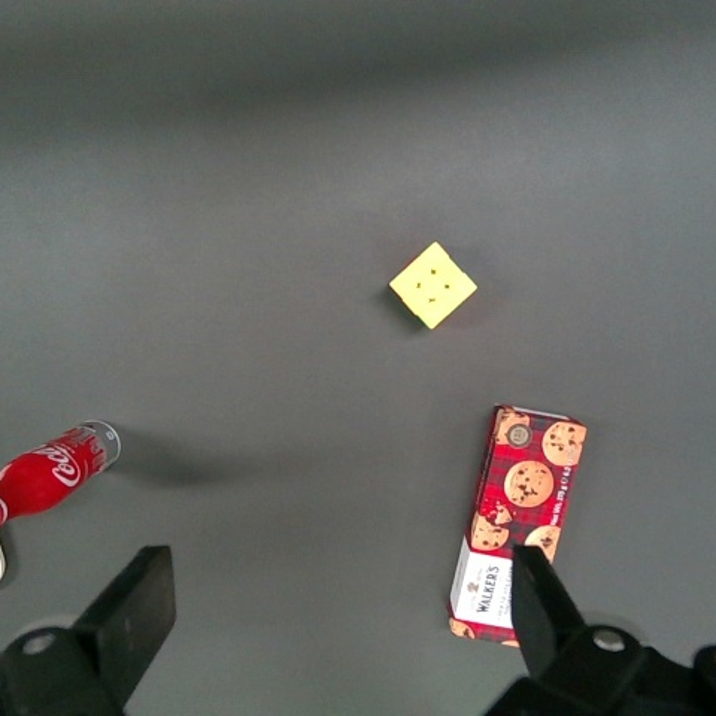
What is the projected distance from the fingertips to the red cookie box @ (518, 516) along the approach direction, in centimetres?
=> approx. 39.1 centimetres
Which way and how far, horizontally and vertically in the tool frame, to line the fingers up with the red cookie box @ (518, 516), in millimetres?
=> 150 millimetres right; 153 millimetres down
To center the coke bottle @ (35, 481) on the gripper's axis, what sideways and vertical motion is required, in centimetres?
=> 26.5 centimetres left; 8.5 centimetres down
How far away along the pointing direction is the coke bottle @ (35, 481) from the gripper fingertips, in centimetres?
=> approx. 29.7 centimetres
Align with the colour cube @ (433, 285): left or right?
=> right
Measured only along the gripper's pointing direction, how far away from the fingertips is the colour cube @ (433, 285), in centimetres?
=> approx. 37.0 centimetres
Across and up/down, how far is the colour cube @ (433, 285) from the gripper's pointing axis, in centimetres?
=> 6.2 centimetres right; 7.1 centimetres up
